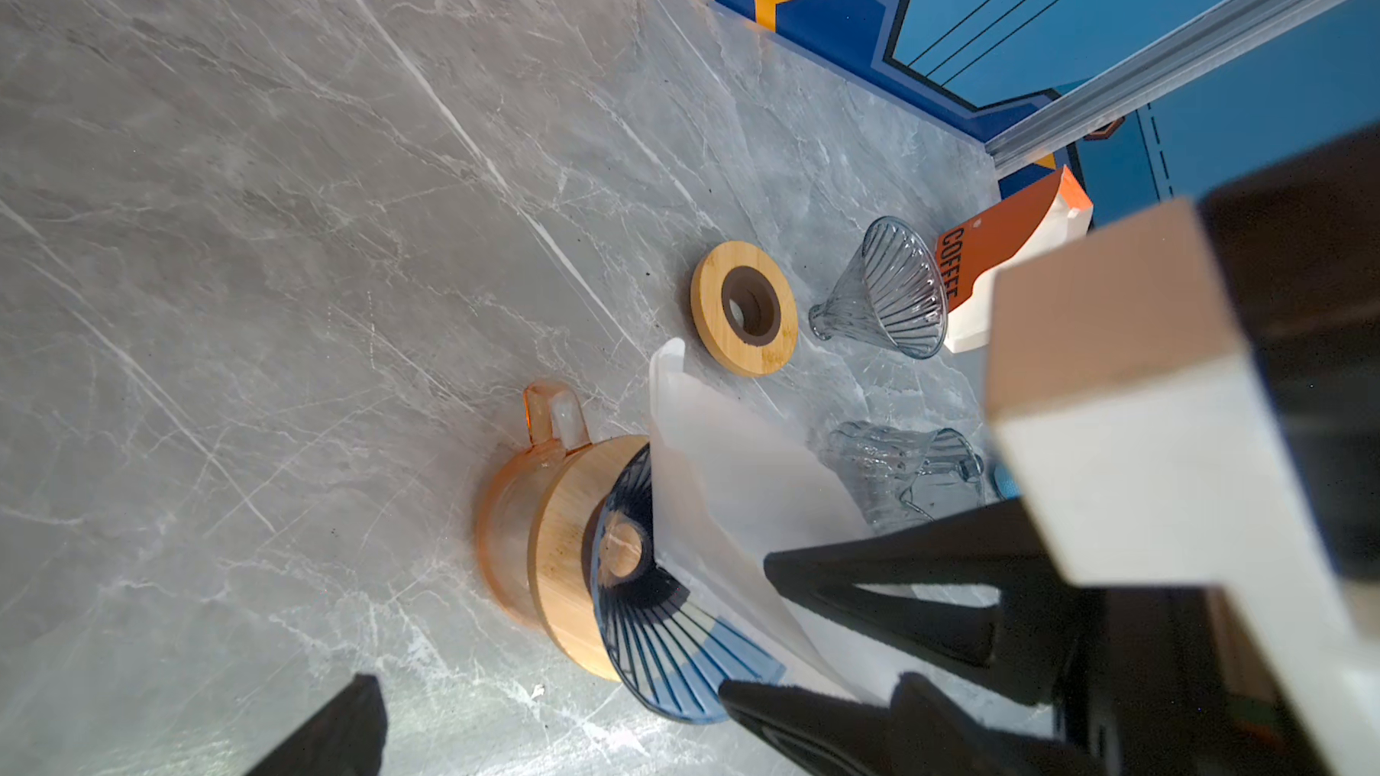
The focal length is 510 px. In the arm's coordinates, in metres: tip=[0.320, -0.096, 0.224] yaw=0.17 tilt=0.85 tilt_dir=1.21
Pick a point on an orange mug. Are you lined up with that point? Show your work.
Orange mug: pixel (505, 509)
Spot straight below the gripper: (433, 599)
Error right in the picture ≈ 0.028 m
Error up in the picture ≈ 0.044 m
Picture right, in the arm's axes = (cos(yaw), sin(yaw)) = (cos(0.17), sin(0.17)) = (0.986, 0.169)
Picture up, in the arm's axes = (-sin(yaw), cos(yaw)) = (-0.169, 0.986)
Move = error right × picture right + error up × picture up = 0.028 × (0.986, 0.169) + 0.044 × (-0.169, 0.986) = (0.020, 0.048) m
Goal = tip + move = (0.320, -0.096) + (0.020, 0.048) = (0.340, -0.048) m
Distance to move = √(0.020² + 0.048²) = 0.052 m
Lined up (within 0.02 m)? 0.052 ≥ 0.02, so no
